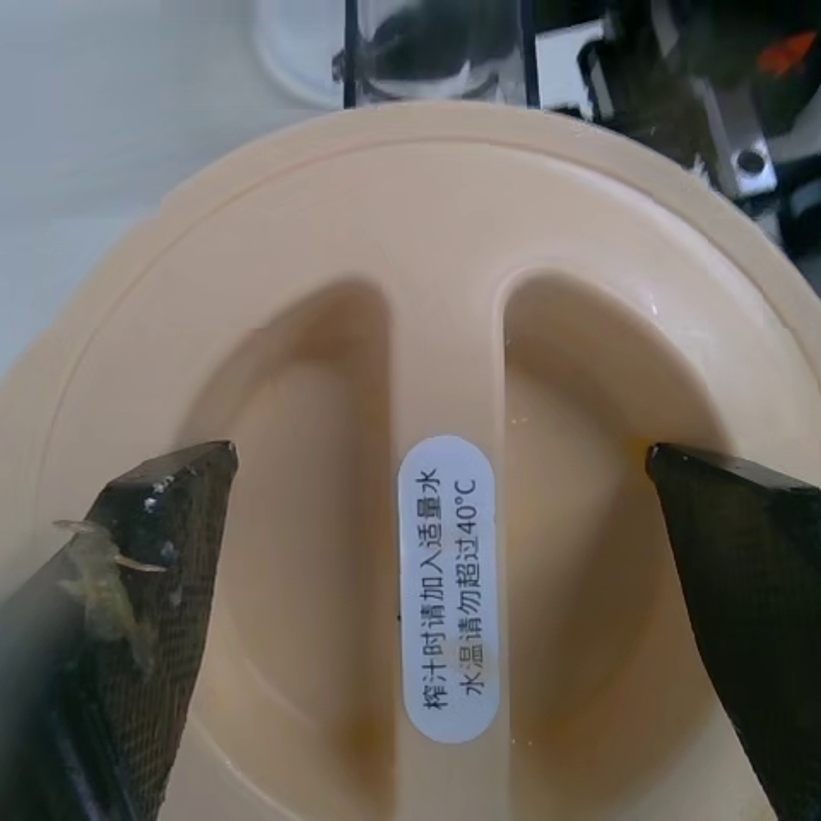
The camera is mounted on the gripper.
The true length of the white printed label seen at (x=445, y=478), not its pixel size, is 39mm.
In camera coordinates, the white printed label seen at (x=445, y=478) has a depth of 87mm.
A grasp on the white printed label seen at (x=445, y=478) requires a jaw opening of about 12mm.
The distance from the lid seen at (x=389, y=277) to the white printed label seen at (x=445, y=478) is 31mm.
